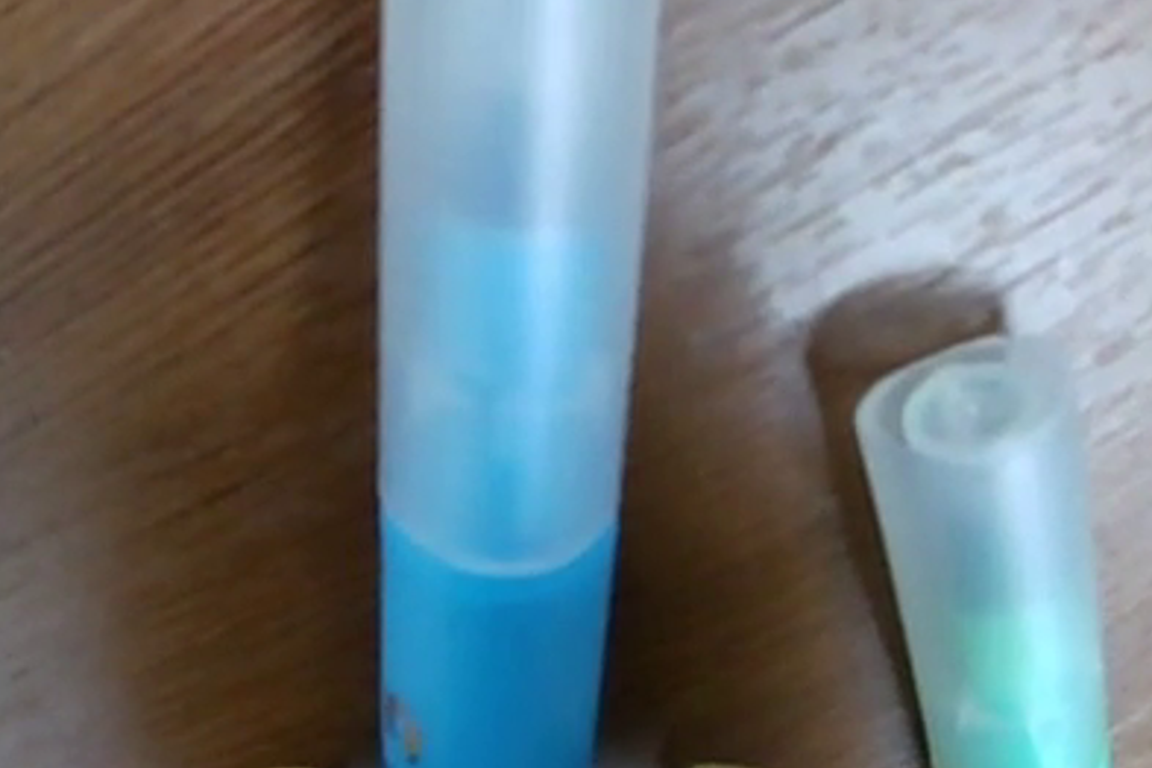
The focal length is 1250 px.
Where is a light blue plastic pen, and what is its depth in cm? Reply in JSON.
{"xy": [520, 24], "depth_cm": 5.9}
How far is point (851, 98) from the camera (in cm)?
7.6
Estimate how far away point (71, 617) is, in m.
0.09
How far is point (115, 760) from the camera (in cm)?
8.9
